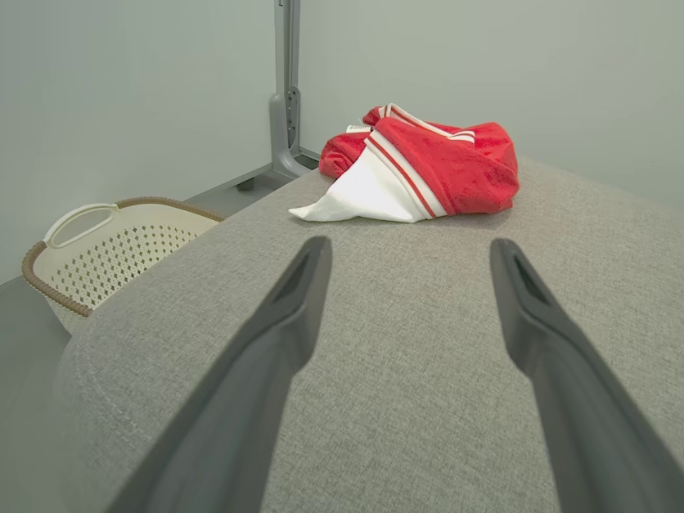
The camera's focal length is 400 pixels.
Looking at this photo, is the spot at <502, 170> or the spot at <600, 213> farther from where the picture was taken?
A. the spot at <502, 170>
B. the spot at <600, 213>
B. the spot at <600, 213>

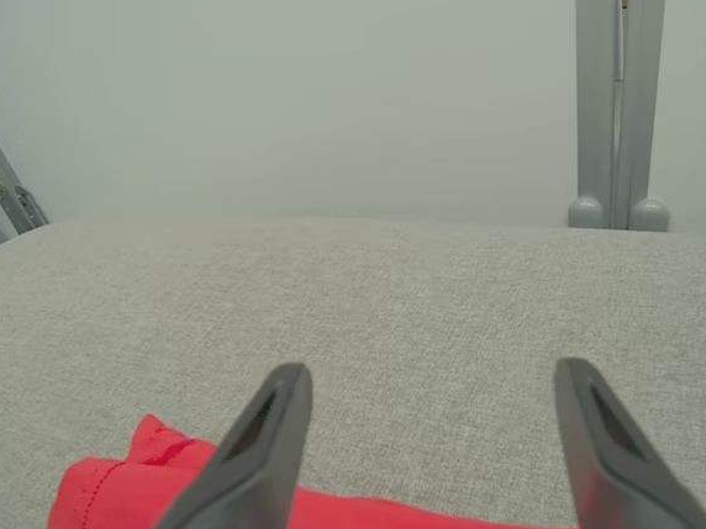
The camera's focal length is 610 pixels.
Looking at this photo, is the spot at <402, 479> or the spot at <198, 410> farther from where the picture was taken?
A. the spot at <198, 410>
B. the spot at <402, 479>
A. the spot at <198, 410>

